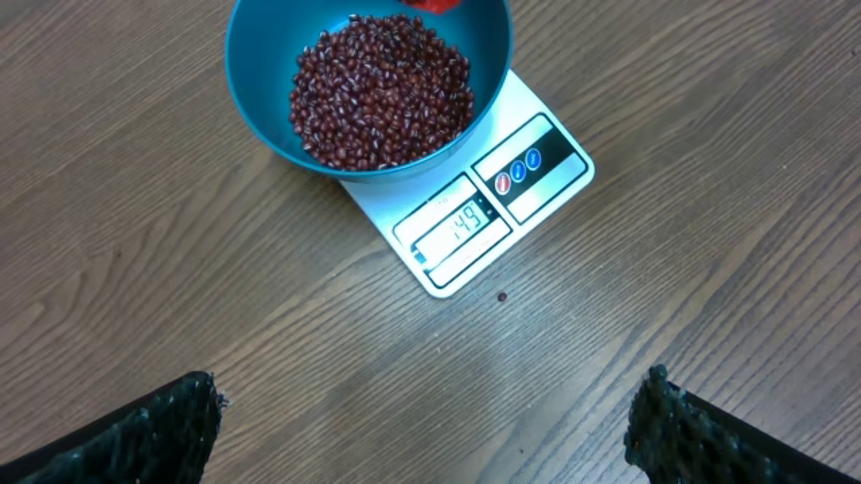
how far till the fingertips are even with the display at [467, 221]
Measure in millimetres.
Approximately 214mm.
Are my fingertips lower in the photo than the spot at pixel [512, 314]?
Yes.
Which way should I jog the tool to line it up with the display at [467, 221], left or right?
Right.
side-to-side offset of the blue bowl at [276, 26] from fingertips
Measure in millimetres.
104mm to the left.
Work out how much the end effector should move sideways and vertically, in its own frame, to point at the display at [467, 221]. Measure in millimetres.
25mm to the right, then 50mm down.
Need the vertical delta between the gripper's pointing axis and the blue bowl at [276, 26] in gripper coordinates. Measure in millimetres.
75mm up.
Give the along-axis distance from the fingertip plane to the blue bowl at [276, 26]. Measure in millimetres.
Approximately 252mm.
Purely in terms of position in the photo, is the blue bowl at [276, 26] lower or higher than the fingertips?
Higher.
